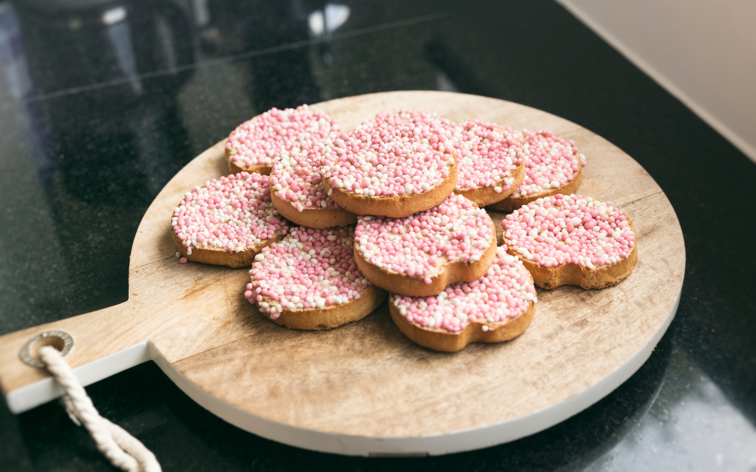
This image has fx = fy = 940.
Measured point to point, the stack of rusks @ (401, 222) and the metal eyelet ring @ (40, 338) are 25.6 centimetres apart.
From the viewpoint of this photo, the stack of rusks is 65.3 centimetres away.
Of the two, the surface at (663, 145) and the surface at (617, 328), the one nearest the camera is the surface at (617, 328).
